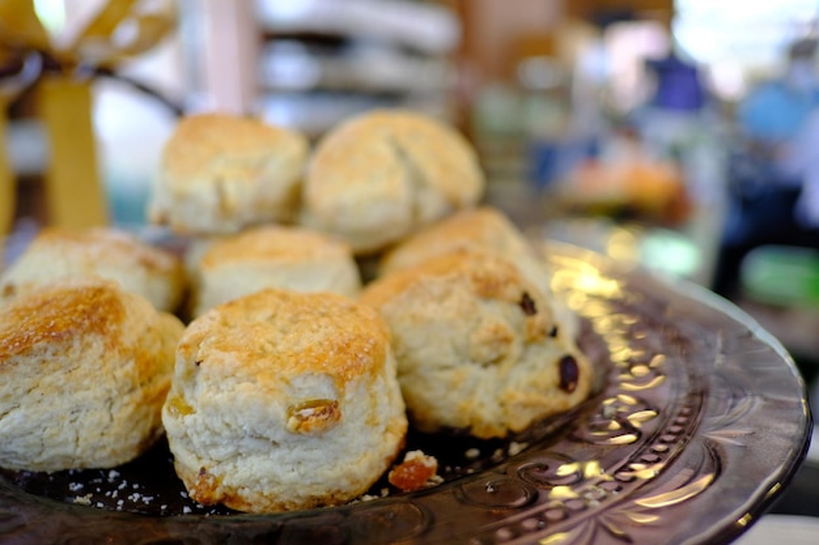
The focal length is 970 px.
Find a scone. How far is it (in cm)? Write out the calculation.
Location: (283, 401)
Opposite edges: (168, 441), (393, 365)
Size in pixels = √((393 - 168)² + (441 - 365)²) = 237 px
Actual size ≈ 6.5 cm
Depth = focal length × actual size / size in pixels = 970 × 6.5 / 237 = 26.6 cm
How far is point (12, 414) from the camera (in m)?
0.27
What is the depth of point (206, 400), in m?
0.26
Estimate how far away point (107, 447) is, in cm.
27.9
